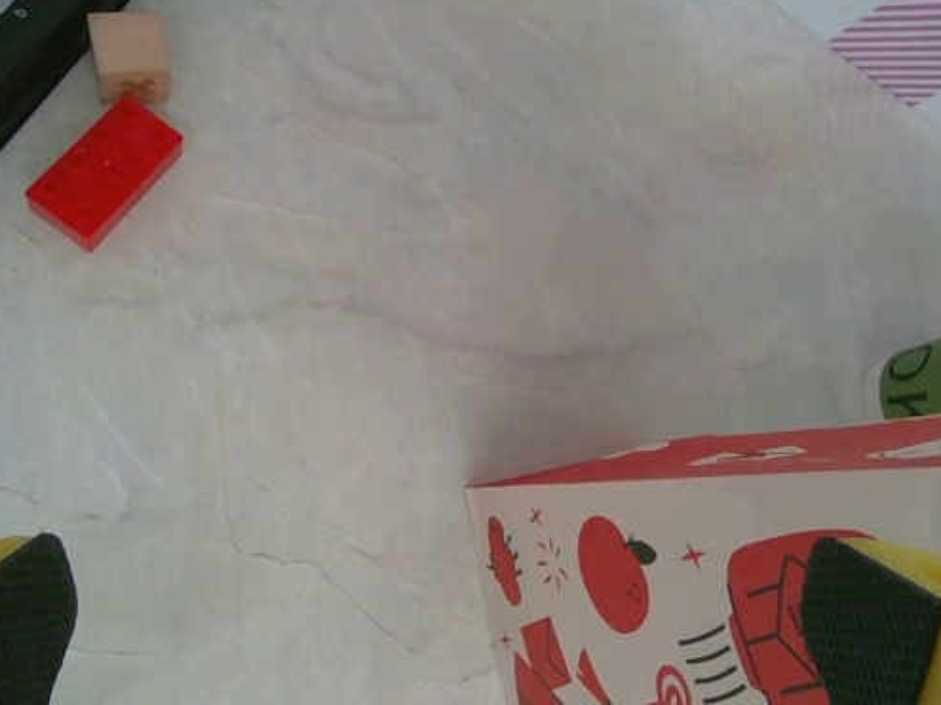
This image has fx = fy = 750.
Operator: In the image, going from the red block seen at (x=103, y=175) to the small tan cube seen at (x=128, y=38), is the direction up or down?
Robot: up
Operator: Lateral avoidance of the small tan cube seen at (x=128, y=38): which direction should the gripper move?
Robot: right
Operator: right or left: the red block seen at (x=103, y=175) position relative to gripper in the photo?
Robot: left
